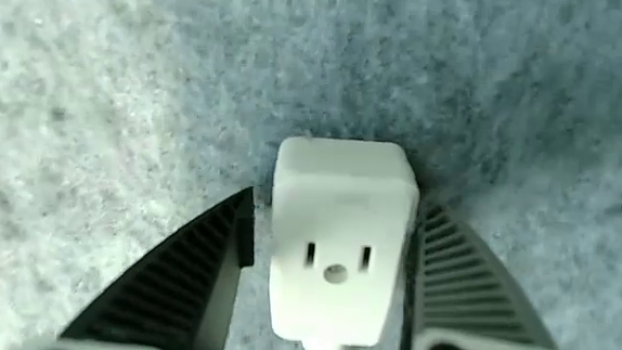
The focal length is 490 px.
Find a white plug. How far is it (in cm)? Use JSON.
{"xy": [345, 194], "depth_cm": 10.0}
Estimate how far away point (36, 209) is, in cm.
12.3
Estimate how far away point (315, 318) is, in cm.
11.9
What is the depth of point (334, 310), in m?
0.118
